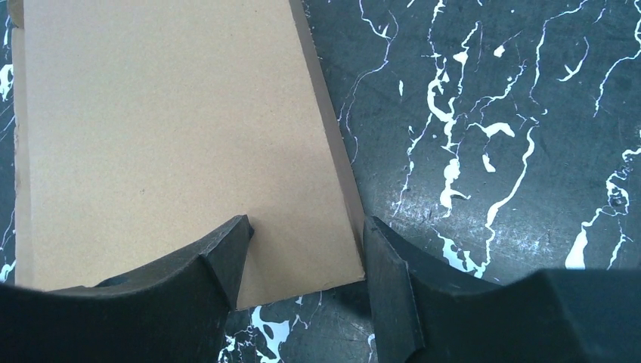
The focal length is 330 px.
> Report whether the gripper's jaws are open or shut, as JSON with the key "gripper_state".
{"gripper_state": "open"}
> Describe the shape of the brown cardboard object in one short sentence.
It is a flat, rectangular box shape.
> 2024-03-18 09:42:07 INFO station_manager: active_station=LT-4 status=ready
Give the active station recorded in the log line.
Station LT-4
> In terms of distance from the camera, does the point at (x=348, y=140) exceed the spot @ (x=166, y=136)? True or false?
true
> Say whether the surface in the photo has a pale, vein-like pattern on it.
Yes, the dark surface has pale, vein-like markings.
